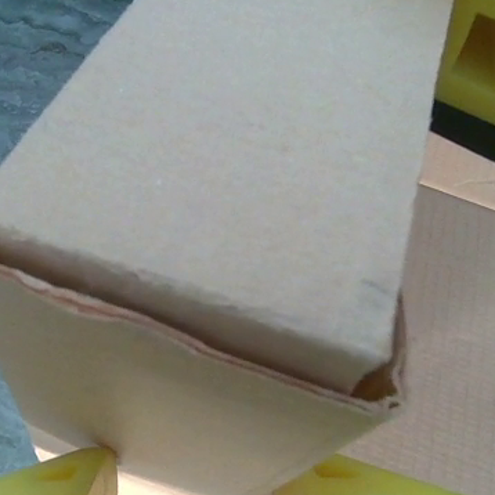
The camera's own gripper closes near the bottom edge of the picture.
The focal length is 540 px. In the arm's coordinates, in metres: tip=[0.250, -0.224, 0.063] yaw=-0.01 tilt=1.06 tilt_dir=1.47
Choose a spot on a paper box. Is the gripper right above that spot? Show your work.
Paper box: at (219, 173)
Where the gripper would land: (191, 474)
Error right in the image ≈ -0.006 m, after correcting for the viewing angle (in raw pixels, the point is right of the landing spot)
Error up in the image ≈ 0.013 m
Image right, in the arm's axes = (cos(yaw), sin(yaw)) = (cos(-0.01), sin(-0.01)) = (1.000, -0.010)
Image up, in the arm's axes = (-sin(yaw), cos(yaw)) = (0.010, 1.000)
Move = error right × image right + error up × image up = -0.006 × (1.000, -0.010) + 0.013 × (0.010, 1.000) = (-0.006, 0.013) m
Goal = tip + move = (0.250, -0.224) + (-0.006, 0.013) = (0.244, -0.211) m
Distance to move = √((-0.006)² + 0.013²) = 0.014 m
Lined up (within 0.02 m)? 0.014 < 0.02, so yes
